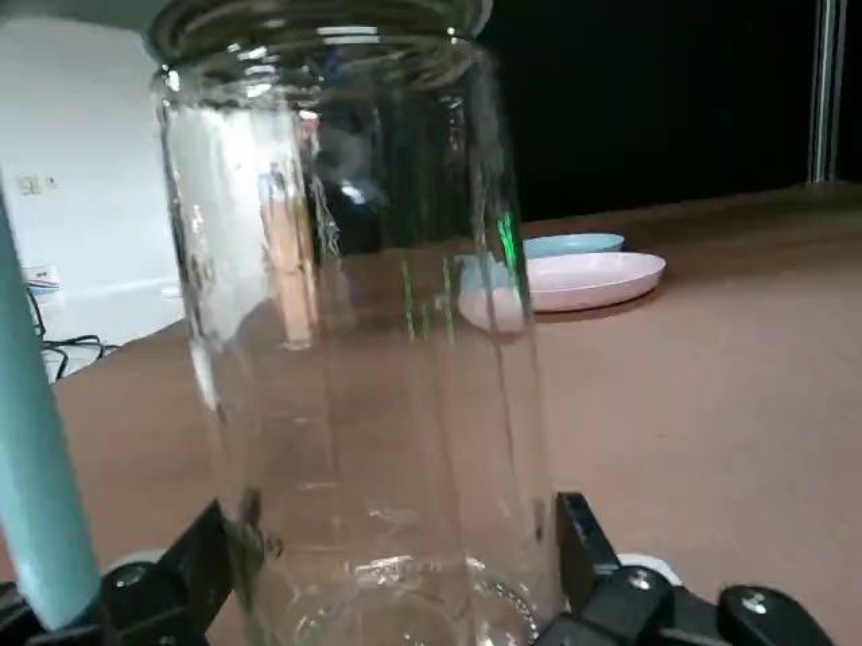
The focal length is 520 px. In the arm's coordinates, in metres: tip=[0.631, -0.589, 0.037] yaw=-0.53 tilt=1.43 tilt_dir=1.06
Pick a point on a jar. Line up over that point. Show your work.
Jar: at (340, 167)
Where the gripper would land: (425, 597)
Offset right in the image ≈ 0.006 m (measured parallel to the ground, though from here the point appears left of the landing spot)
Offset up in the image ≈ -0.036 m (measured parallel to the ground, though from here the point appears above the landing spot)
Image right, in the arm's axes = (cos(yaw), sin(yaw)) = (cos(-0.53), sin(-0.53)) = (0.863, -0.506)
Image up, in the arm's axes = (-sin(yaw), cos(yaw)) = (0.506, 0.863)
Move = offset right * image right + offset up * image up = 0.006 * (0.863, -0.506) + (-0.036) * (0.506, 0.863) = (-0.013, -0.034) m
Goal = tip + move = (0.631, -0.589) + (-0.013, -0.034) = (0.618, -0.623) m
Length of the move = sqrt((-0.013)^2 + (-0.034)^2) = 0.036 m
Lined up before moving (within 0.02 m)? 0.036 >= 0.02, so no
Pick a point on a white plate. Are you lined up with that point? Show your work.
White plate: at (555, 276)
Where the gripper would land: (425, 597)
Offset right in the image ≈ 0.129 m
Offset up in the image ≈ 0.420 m
Image right, in the arm's axes = (cos(yaw), sin(yaw)) = (cos(-0.53), sin(-0.53)) = (0.863, -0.506)
Image up, in the arm's axes = (-sin(yaw), cos(yaw)) = (0.506, 0.863)
Move = offset right * image right + offset up * image up = 0.129 * (0.863, -0.506) + 0.420 * (0.506, 0.863) = (0.324, 0.297) m
Goal = tip + move = (0.631, -0.589) + (0.324, 0.297) = (0.955, -0.292) m
Length of the move = sqrt(0.324^2 + 0.297^2) = 0.440 m
Lined up (within 0.02 m)? 0.440 >= 0.02, so no
